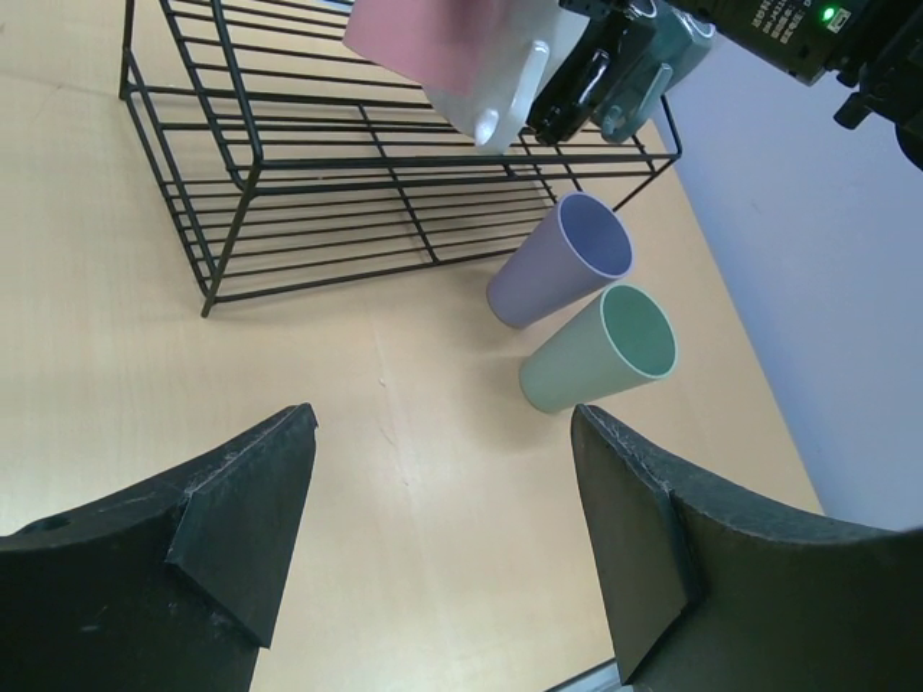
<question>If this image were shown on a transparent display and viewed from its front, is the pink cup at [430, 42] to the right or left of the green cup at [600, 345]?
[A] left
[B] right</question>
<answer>A</answer>
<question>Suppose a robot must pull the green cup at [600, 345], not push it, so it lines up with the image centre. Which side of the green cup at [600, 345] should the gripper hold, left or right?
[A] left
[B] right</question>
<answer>A</answer>
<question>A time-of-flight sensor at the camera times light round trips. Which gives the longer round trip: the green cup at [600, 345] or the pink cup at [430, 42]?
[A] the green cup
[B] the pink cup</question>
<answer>A</answer>
